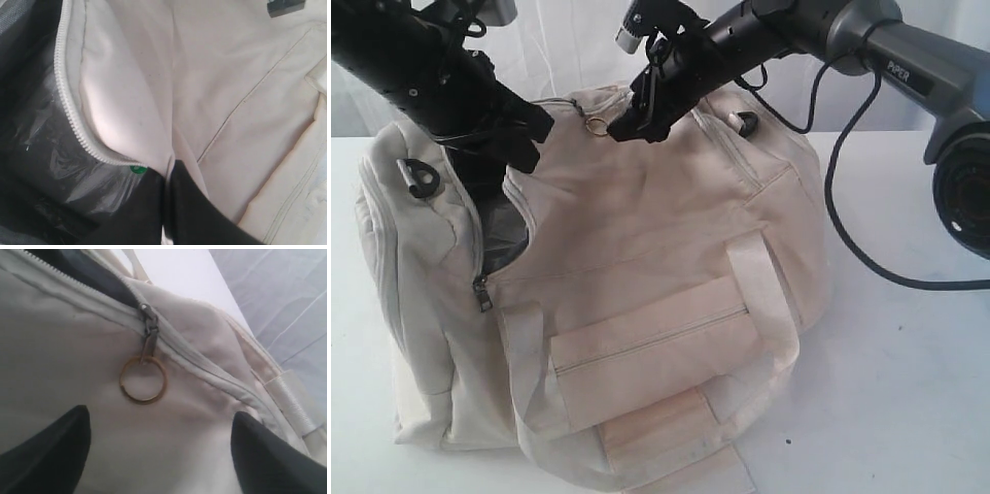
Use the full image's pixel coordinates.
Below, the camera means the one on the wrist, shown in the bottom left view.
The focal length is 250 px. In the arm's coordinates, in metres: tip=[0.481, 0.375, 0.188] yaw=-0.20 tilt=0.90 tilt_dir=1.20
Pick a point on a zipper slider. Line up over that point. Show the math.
Zipper slider: pixel (147, 318)
Spot straight below the gripper: (148, 442)
Error right in the picture ≈ -0.010 m
Error up in the picture ≈ 0.056 m
Picture right, in the arm's axes = (cos(yaw), sin(yaw)) = (cos(-0.20), sin(-0.20)) = (0.980, -0.199)
Picture up, in the arm's axes = (-sin(yaw), cos(yaw)) = (0.199, 0.980)
Move = error right * picture right + error up * picture up = -0.010 * (0.980, -0.199) + 0.056 * (0.199, 0.980) = (0.001, 0.057) m
Goal = tip + move = (0.481, 0.375) + (0.001, 0.057) = (0.482, 0.432) m
Distance to move = sqrt(0.001^2 + 0.057^2) = 0.057 m
Lined up before moving (within 0.02 m)? 0.057 >= 0.02, so no
